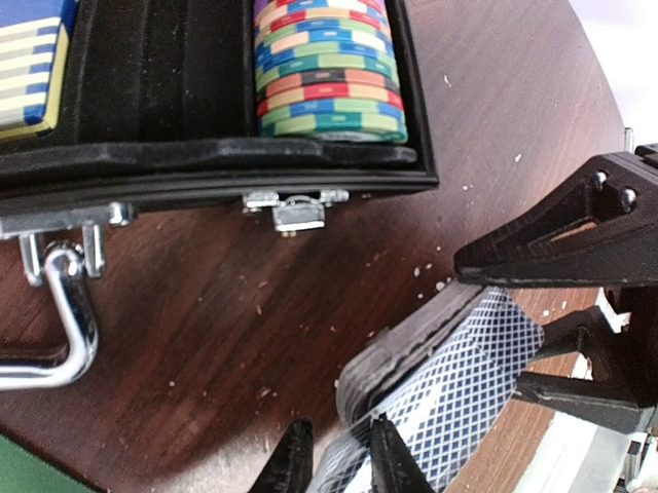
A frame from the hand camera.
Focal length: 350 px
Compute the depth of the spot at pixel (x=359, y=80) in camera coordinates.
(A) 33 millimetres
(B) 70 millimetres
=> B
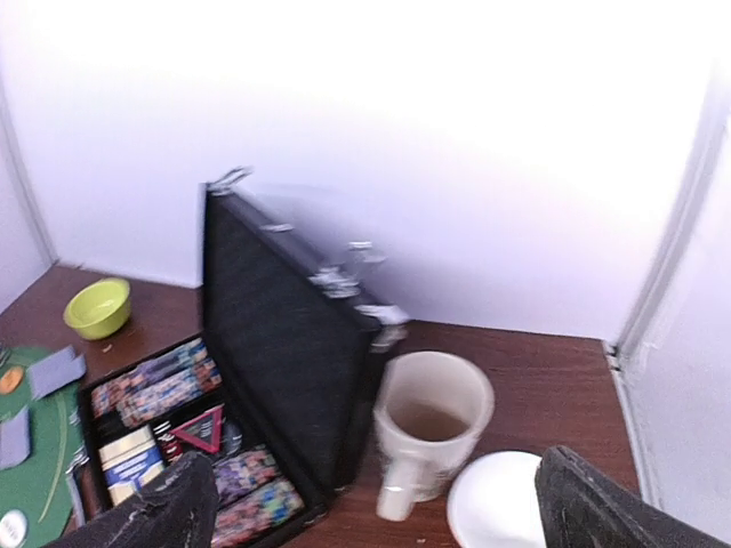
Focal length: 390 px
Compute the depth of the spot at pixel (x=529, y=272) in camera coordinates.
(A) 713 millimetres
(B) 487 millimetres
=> B
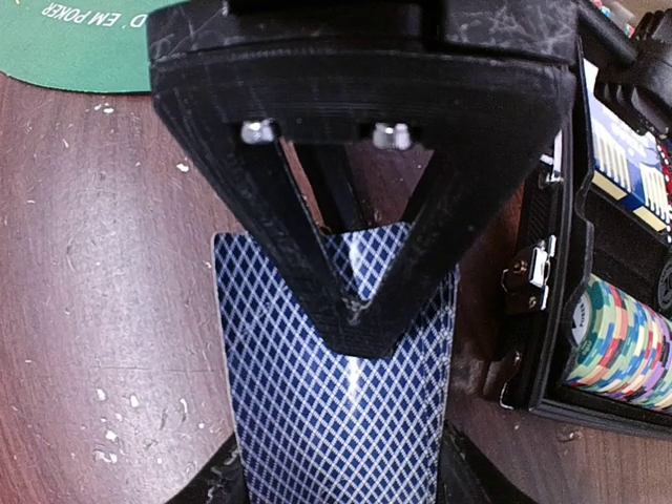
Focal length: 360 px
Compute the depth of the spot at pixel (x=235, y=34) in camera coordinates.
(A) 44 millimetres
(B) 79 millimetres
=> A
